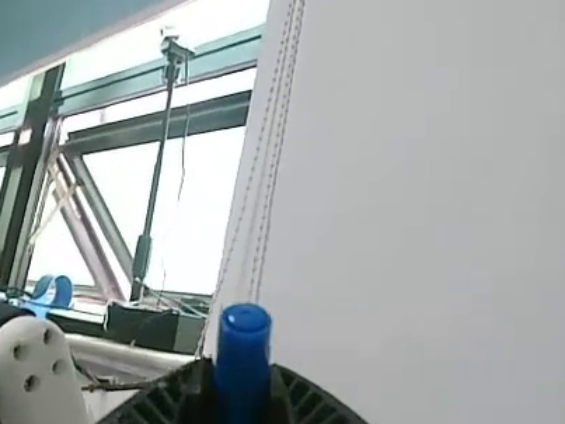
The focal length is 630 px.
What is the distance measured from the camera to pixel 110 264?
146.6 cm

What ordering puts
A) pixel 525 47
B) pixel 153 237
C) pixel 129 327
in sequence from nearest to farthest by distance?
pixel 525 47
pixel 129 327
pixel 153 237

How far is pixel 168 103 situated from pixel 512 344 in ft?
2.60

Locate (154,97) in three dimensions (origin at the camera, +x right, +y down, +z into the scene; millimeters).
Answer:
(-260, -233, 1306)

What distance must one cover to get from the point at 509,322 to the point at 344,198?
22.8cm

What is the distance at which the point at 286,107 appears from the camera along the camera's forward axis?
0.79m

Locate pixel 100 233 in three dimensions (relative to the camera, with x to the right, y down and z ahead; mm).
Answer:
(-430, 52, 1490)

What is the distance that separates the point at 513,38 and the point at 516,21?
0.063 ft

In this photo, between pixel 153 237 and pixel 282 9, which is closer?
pixel 282 9

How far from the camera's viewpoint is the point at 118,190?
1438mm

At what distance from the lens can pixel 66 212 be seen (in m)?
1.57

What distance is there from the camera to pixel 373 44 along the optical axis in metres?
0.73

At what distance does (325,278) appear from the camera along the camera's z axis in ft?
2.18

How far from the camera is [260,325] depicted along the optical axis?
12.1 centimetres

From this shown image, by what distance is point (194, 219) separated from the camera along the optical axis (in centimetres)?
112.3

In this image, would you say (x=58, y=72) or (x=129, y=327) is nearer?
(x=129, y=327)

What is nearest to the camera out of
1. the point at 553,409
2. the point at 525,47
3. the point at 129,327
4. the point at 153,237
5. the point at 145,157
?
the point at 553,409

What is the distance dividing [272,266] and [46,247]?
0.99 metres

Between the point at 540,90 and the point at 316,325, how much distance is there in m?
0.31

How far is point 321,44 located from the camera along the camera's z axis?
2.586 feet

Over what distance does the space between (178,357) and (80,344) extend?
20.0cm

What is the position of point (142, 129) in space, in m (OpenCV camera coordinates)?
(-0.293, -0.171, 1.333)

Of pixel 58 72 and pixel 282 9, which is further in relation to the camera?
pixel 58 72
